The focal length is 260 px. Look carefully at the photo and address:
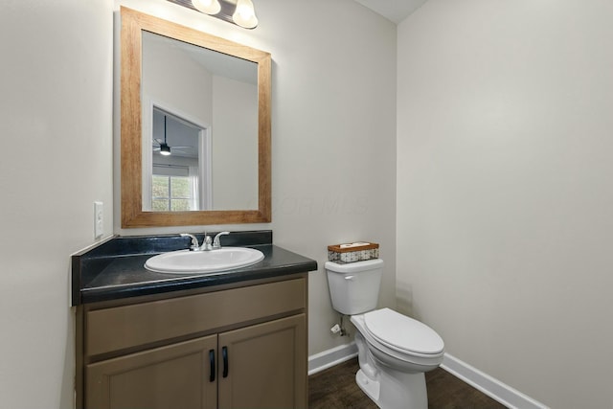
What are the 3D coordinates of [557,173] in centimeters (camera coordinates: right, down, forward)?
(129, -16, 131)

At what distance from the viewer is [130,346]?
82cm

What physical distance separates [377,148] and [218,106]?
125 cm

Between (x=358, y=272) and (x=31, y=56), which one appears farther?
(x=358, y=272)

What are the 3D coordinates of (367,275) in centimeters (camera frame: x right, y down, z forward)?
(42, 49, 176)

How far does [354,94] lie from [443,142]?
74 cm

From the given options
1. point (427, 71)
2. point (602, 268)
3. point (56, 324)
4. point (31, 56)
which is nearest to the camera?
point (31, 56)

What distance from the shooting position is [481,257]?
1.64 meters

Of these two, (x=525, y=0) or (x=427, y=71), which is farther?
(x=427, y=71)

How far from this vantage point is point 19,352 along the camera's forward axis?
18.1 inches

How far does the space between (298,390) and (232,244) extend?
30.8 inches

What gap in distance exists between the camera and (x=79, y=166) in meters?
0.79

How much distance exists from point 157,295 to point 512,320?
1.84m

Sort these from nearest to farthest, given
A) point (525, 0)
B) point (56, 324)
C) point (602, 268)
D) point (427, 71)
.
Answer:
point (56, 324) → point (602, 268) → point (525, 0) → point (427, 71)

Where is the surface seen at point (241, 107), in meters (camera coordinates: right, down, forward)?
(-0.39, -0.58, 1.54)

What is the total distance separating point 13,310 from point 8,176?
231mm

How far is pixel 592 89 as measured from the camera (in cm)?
120

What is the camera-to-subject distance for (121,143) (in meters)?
1.22

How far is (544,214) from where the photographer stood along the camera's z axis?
53.5 inches

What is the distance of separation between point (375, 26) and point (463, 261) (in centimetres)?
192

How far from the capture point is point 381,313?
5.36 feet

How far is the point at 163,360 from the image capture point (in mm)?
871

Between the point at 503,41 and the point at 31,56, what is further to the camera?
the point at 503,41
